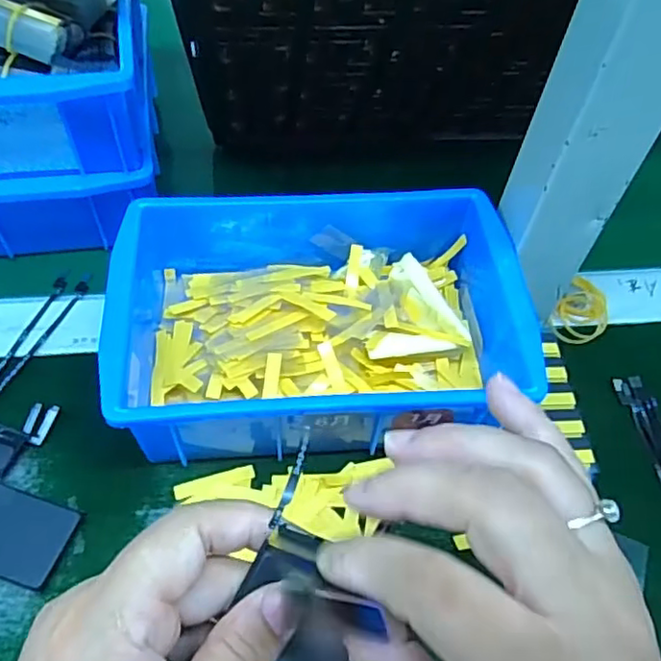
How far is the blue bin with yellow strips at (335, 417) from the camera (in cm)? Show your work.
Edge pixels: (99, 336), (540, 325)
Actual span ≈ 23.6 cm
Span in pixels = √((540 - 99)² + (336 - 325)²) = 441 px
Focal length ≈ 620 px
Depth = focal length × actual span / span in pixels = 620 × 23.6 / 441 = 33.2 cm
